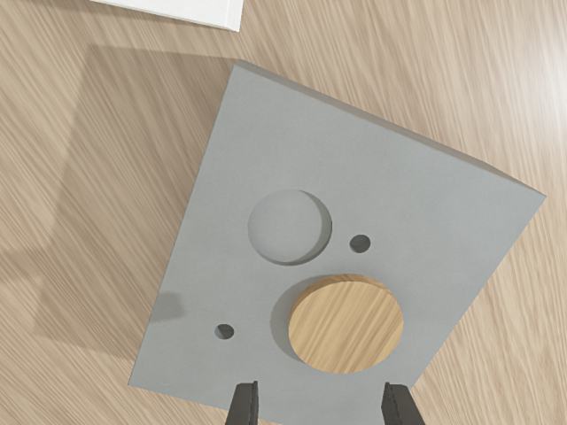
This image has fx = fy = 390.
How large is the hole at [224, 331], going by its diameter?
9 millimeters
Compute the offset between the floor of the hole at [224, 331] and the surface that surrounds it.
6 millimeters
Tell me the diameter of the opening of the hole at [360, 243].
9 millimeters
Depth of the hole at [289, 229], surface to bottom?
3 millimeters
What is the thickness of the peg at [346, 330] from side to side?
50 millimeters
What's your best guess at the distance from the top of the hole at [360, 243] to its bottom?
6 millimeters
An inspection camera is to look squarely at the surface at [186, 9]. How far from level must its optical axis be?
90 degrees
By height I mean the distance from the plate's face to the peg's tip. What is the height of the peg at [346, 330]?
6 millimeters
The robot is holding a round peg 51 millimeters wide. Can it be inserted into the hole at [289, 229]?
no
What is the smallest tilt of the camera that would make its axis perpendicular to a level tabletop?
23 degrees
